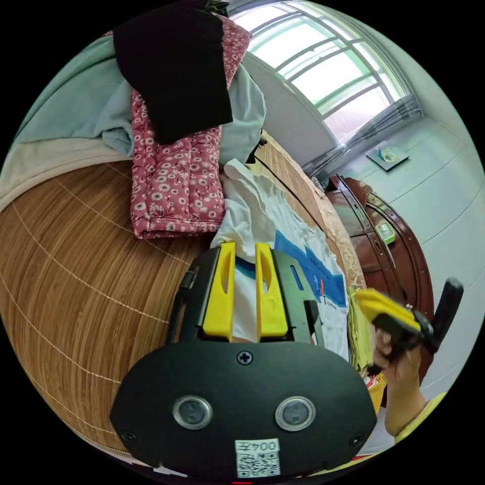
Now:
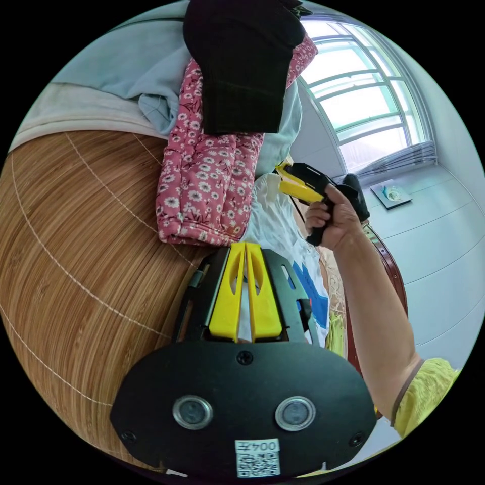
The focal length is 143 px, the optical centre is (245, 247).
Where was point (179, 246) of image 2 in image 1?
[154, 240]
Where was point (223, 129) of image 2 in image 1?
[172, 136]
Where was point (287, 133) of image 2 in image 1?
[251, 119]
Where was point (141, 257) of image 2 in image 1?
[121, 253]
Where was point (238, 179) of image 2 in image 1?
[198, 173]
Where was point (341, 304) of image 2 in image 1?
[359, 278]
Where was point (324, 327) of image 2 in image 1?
[343, 305]
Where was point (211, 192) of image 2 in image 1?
[170, 190]
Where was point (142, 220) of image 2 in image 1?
[121, 226]
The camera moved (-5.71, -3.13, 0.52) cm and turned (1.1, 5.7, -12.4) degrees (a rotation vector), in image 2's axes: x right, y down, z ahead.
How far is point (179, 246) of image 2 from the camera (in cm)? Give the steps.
Same point in image 1: (154, 240)
Lens distortion: too large to triangulate
Depth ≈ 14.5 cm
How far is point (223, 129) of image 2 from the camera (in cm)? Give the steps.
Same point in image 1: (172, 136)
Lens distortion: too large to triangulate
Depth ≈ 15.4 cm
